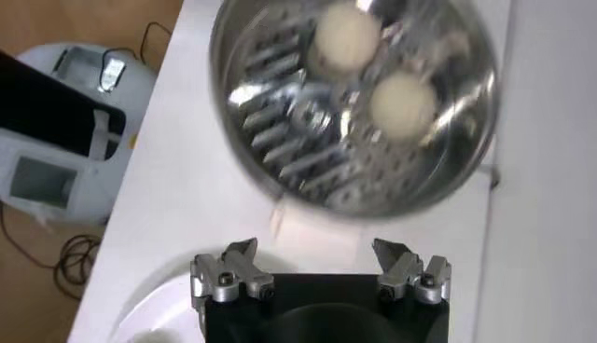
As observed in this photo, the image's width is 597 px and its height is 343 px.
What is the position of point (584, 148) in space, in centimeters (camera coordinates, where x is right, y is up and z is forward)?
(50.8, 4.4, 54.5)

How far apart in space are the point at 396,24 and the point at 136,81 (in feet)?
2.95

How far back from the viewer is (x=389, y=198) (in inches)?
14.08

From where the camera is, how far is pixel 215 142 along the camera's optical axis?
1.596 feet

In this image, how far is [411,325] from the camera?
0.431 ft

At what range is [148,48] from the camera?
1.24m

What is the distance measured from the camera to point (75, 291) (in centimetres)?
106.3

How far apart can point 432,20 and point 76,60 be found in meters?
1.14

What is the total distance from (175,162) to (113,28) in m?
1.11

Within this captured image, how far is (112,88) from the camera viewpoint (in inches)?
38.74

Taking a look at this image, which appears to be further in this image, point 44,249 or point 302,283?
point 44,249

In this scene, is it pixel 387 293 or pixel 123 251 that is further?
pixel 123 251

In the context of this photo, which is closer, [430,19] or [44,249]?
[430,19]

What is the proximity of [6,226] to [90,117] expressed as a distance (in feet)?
1.86

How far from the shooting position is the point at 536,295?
49.9 cm

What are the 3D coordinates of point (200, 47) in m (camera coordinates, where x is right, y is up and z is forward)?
(-0.170, 0.210, 0.507)

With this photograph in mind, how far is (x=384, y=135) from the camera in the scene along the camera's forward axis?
36.3cm
